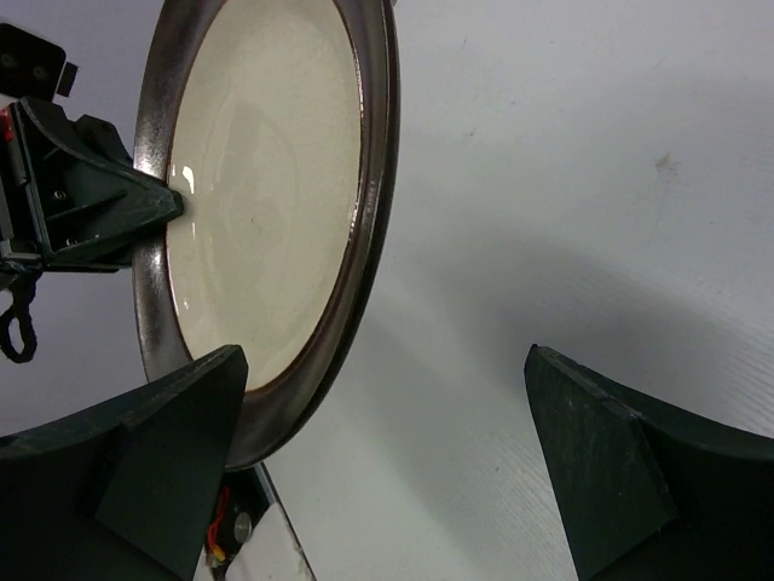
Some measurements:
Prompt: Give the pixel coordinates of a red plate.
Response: Can't see any red plate.

Prompt: Can you see a plate? Return a boolean.
Response: True

